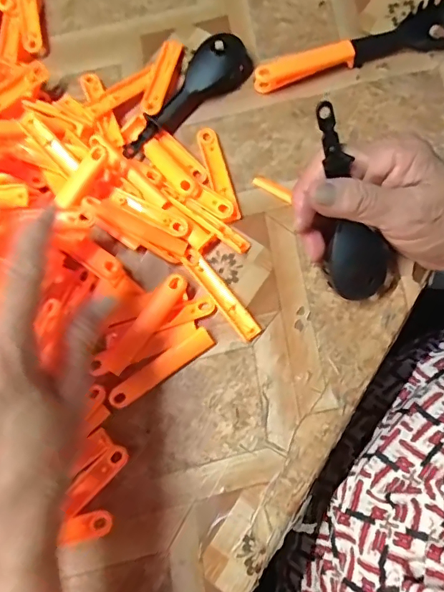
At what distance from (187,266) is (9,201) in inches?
4.77

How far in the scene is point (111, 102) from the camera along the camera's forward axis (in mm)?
351

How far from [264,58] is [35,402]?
0.31m

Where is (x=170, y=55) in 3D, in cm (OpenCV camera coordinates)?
(-4.0, -18.8, 36.7)

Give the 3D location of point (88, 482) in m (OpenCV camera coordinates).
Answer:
(-0.082, 0.114, 0.287)

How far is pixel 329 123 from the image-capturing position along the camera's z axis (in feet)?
0.82

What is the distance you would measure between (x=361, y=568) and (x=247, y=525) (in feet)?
0.23

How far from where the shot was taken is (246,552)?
0.28 m

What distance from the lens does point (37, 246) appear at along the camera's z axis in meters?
0.23

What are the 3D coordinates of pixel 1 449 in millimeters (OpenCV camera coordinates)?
(-93, 65, 197)

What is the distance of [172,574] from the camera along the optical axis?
0.28 metres

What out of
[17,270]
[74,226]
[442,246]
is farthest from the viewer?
[74,226]

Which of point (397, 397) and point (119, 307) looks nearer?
point (119, 307)

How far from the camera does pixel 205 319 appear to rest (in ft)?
1.03

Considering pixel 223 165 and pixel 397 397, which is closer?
pixel 223 165

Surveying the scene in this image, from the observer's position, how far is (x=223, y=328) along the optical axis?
1.028ft

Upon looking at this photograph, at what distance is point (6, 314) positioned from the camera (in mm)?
208

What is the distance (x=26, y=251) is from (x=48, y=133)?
0.14m

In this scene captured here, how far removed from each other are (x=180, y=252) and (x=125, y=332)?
0.218 feet

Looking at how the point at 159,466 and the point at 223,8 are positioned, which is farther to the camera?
the point at 223,8

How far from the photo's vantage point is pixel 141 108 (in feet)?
1.14

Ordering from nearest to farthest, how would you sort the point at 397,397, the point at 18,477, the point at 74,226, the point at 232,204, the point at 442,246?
the point at 18,477 → the point at 442,246 → the point at 74,226 → the point at 232,204 → the point at 397,397

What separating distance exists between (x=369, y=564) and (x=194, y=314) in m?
0.18
